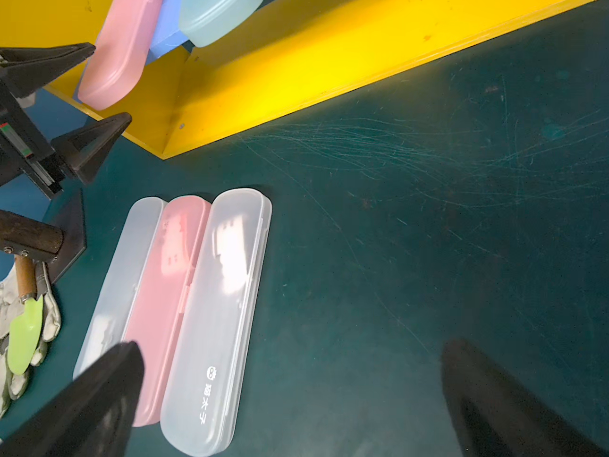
Find the left/right offset of the pink plastic case seen at (114, 67) relative to the tips of the gripper.
a: left by 15.7cm
b: right by 15.7cm
a

Robot, how far forward along the tool axis is the pink plastic case seen at (114, 67) from your fingertips?
a: 6.3cm
b: 12.4cm
c: 24.0cm
c

What's the gripper-frame vertical offset between the gripper's line and the pink plastic case seen at (114, 67)?
a: down by 4.5cm
b: up by 4.5cm
b

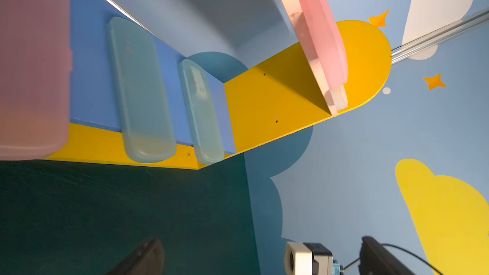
Find the left/right offset of the shelf pink case seen at (26, 62) relative to the tips of the gripper.
a: left by 22.2cm
b: right by 22.2cm
a

Robot, how far forward along the tool axis is the shelf pink case seen at (26, 62) from your fingertips?
a: 26.4cm
b: 13.3cm
b

What's the gripper-frame vertical offset between the gripper's line and the shelf pink case seen at (26, 62)?
a: up by 5.5cm
b: down by 5.5cm
a

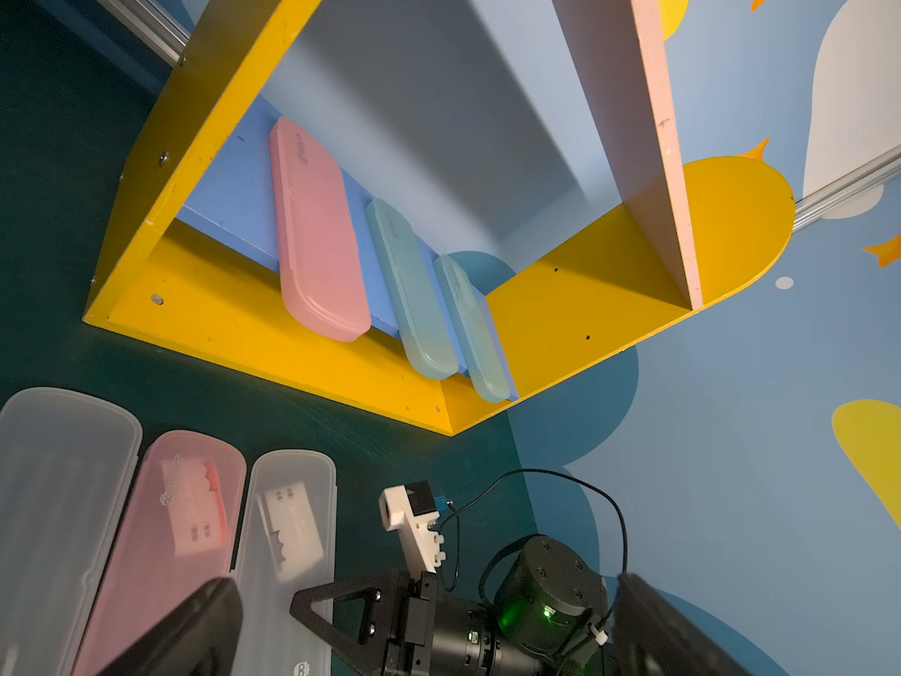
Find the left/right offset of the shelf pink case seen at (324, 292) relative to the tips of the gripper.
a: right by 7.5cm
b: left by 7.5cm
b

Robot, how far forward along the tool axis is the shelf pink case seen at (324, 292) from your fingertips?
a: 31.0cm
b: 13.7cm
c: 20.6cm
c

What's the gripper-frame vertical offset between the gripper's line and the shelf pink case seen at (324, 292)? Answer in centimeters.
Up by 0.9cm

